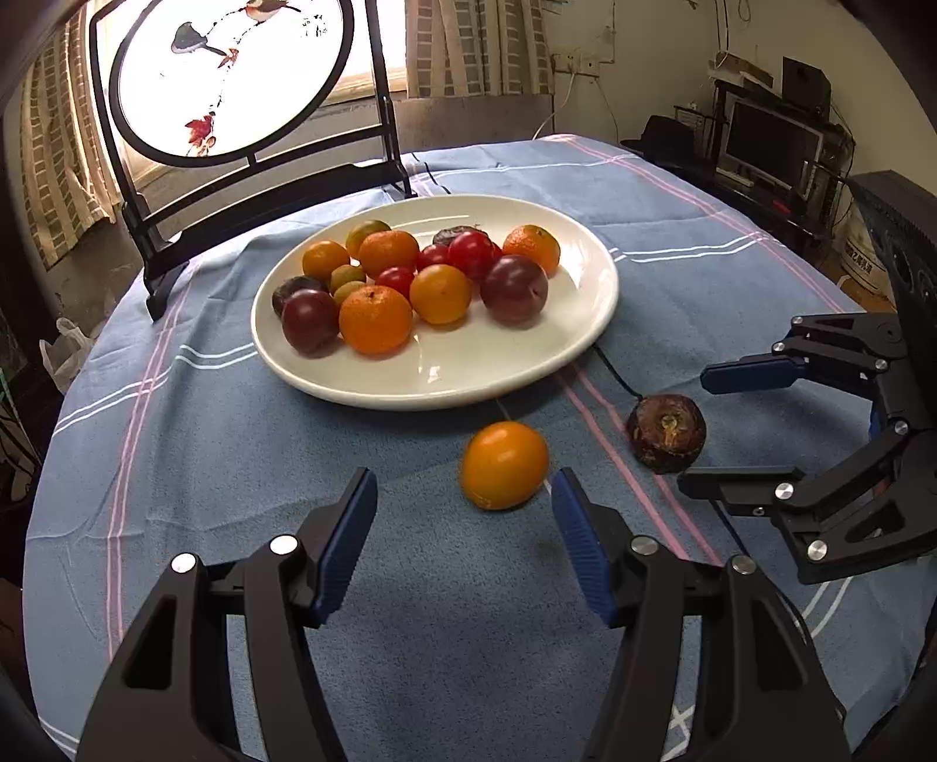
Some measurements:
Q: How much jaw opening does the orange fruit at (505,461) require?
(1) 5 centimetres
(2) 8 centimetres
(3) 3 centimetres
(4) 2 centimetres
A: (3)
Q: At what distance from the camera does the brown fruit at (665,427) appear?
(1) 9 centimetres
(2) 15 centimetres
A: (2)
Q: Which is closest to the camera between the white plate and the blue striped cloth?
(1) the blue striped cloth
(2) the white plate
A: (1)
